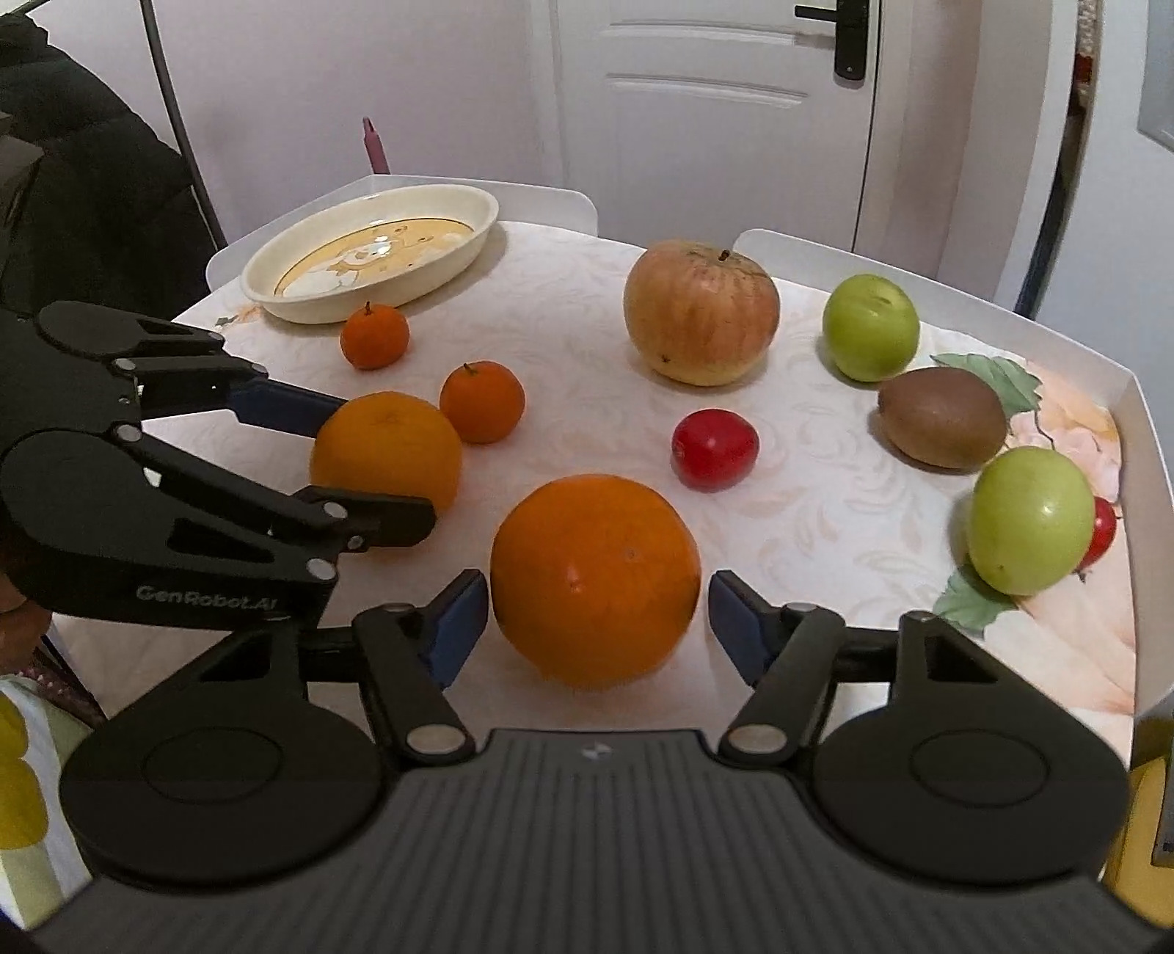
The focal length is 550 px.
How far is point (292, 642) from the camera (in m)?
0.08
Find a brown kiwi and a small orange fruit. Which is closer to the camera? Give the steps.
Brown kiwi: pixel (943, 415), depth ≈ 19.7 cm
Small orange fruit: pixel (593, 564), depth ≈ 12.0 cm
Comparison: 12.0 < 19.7
Closer: small orange fruit
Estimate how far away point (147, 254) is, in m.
0.49
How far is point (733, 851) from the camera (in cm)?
4.0
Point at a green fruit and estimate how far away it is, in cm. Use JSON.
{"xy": [1029, 528], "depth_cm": 14.2}
